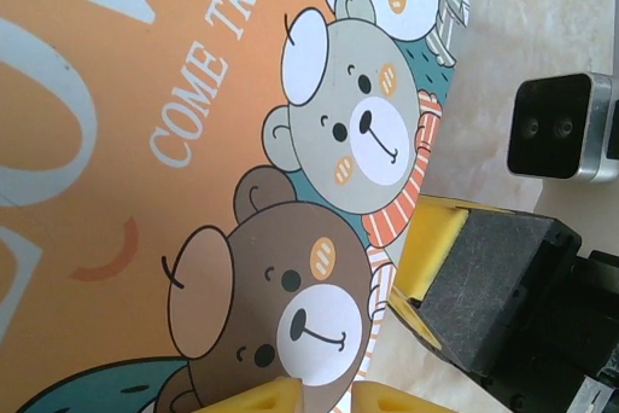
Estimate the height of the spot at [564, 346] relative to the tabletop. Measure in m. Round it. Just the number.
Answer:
0.02
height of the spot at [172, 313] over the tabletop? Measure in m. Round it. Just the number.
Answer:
0.00
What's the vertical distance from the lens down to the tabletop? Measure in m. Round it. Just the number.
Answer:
0.07
